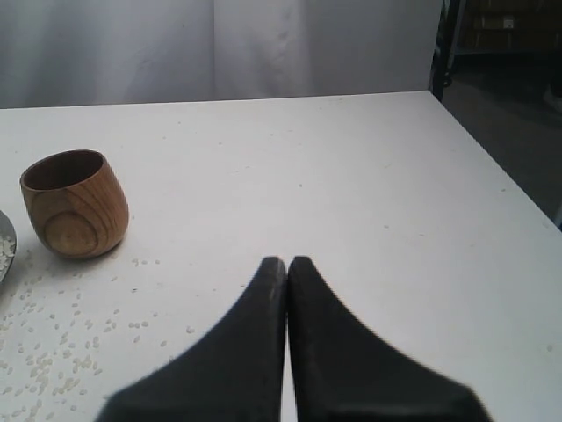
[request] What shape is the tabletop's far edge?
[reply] A nearly straight line
[request] From the camera's point of view, how much farther is the spot at (245, 255) than the spot at (320, 359)?
[reply] 334 millimetres
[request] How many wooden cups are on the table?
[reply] Just one
[request] Kindly provide the distance between the spot at (245, 255) and the spot at (491, 200).
[reply] 278 millimetres
[request] whats closer to the camera the wooden cup near (75, 204) or the spot at (321, 336)
[reply] The spot at (321, 336)
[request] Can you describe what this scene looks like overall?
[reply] A mostly bare white tabletop fills the view, with a brown wooden cup standing toward the left and part of a grey, rounded object at the left edge. Small pale bits are scattered on the table near the lower left. A dark, pointed gripper reaches in from the bottom, and a grey panel stands behind the table.
